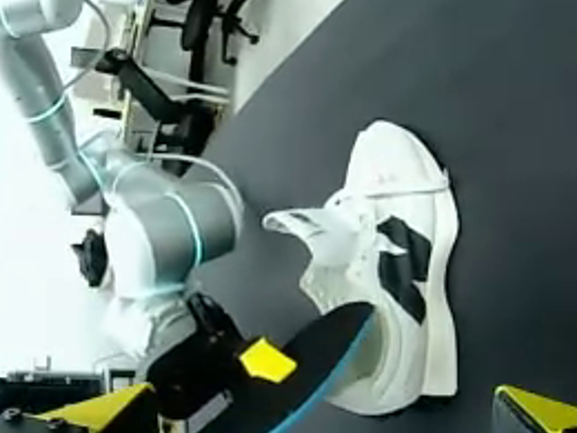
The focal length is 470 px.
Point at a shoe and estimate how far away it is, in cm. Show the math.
Position in the image: (382, 238)
Opposite edges: (309, 297), (451, 246)
Span in the image = sqrt((451 - 309)**2 + (297 - 246)**2) = 151 px
True span ~ 14.1 cm
Distance = focal length * true span / span in the image = 470 * 14.1 / 151 = 43.9 cm
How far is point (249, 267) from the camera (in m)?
0.812
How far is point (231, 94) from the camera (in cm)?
329.3
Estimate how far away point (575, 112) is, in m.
0.336
